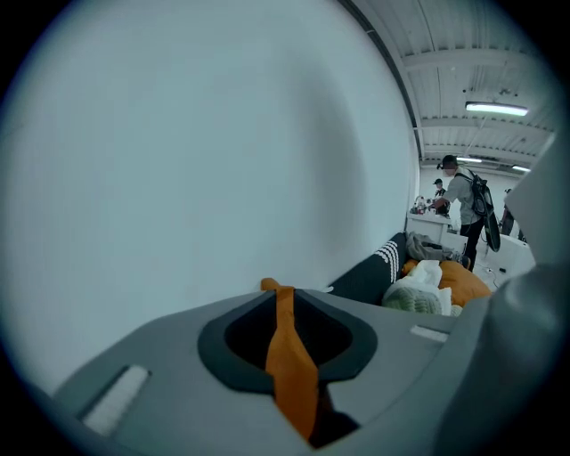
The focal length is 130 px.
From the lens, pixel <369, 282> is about 37.5 cm away.
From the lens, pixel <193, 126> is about 11.8 cm away.
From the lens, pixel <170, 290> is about 12.7 cm away.
